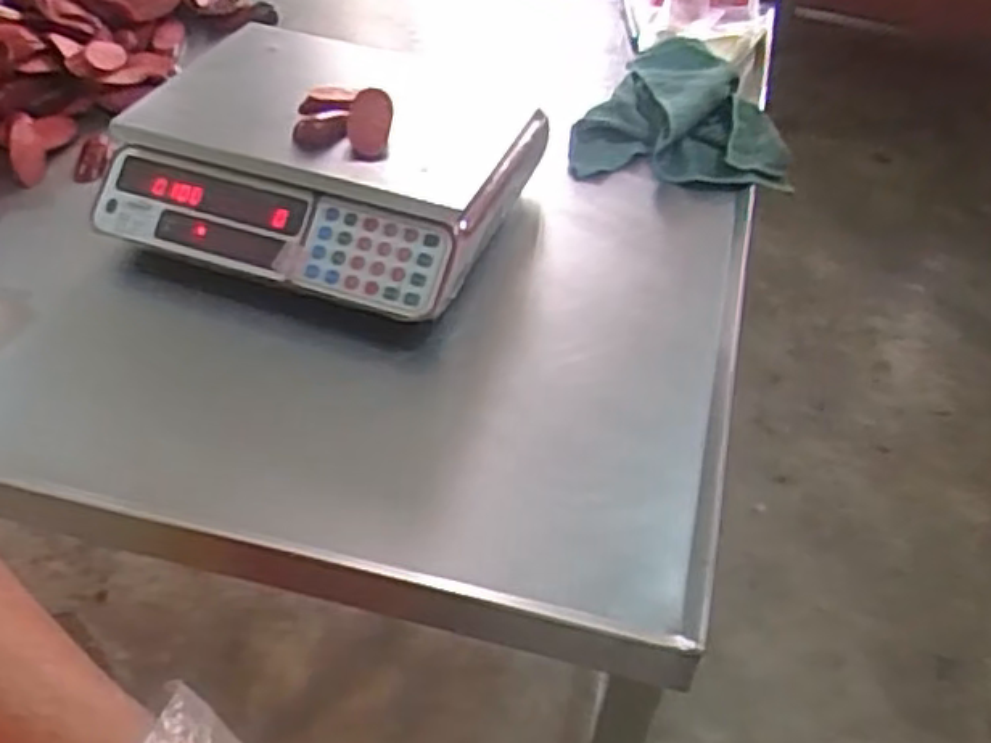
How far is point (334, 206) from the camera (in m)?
0.91
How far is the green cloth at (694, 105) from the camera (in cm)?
111.8
